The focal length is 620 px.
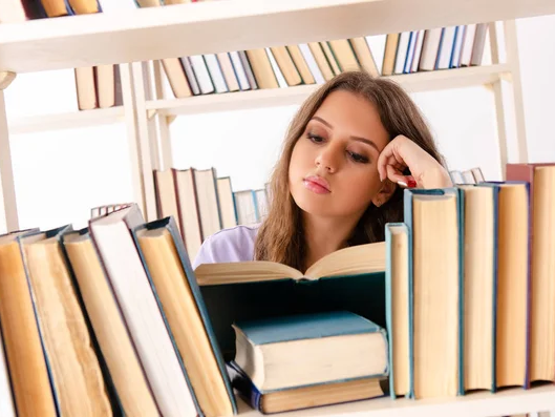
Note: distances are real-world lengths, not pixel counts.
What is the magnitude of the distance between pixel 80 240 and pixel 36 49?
311 millimetres

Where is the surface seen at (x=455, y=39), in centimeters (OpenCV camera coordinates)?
(57, -54, 198)

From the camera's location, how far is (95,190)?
2813mm

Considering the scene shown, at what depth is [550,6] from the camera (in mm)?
805

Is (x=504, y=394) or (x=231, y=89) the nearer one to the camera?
(x=504, y=394)

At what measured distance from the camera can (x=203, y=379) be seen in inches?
24.3

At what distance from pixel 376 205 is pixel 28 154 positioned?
1.93 m

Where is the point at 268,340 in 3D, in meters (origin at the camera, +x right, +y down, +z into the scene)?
(-0.01, 0.13, 0.60)

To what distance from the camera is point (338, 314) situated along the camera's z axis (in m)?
0.70

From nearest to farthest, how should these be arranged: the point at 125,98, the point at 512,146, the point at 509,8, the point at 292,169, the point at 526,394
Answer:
the point at 526,394 → the point at 509,8 → the point at 292,169 → the point at 125,98 → the point at 512,146

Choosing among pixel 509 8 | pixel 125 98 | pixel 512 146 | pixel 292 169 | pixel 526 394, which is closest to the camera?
pixel 526 394

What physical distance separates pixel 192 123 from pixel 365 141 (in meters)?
1.61

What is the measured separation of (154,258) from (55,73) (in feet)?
8.12

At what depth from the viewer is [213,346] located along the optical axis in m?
0.61

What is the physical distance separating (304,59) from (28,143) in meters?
1.48

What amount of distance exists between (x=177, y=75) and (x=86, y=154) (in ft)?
3.22

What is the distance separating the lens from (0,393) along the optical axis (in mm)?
589

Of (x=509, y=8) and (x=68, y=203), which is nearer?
(x=509, y=8)

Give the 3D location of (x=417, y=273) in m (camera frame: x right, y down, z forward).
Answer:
(0.14, 0.06, 0.60)

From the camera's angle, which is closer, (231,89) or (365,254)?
(365,254)

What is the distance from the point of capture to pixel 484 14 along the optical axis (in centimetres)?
82

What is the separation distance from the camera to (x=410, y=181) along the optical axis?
1251 millimetres

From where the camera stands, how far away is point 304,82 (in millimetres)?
2023
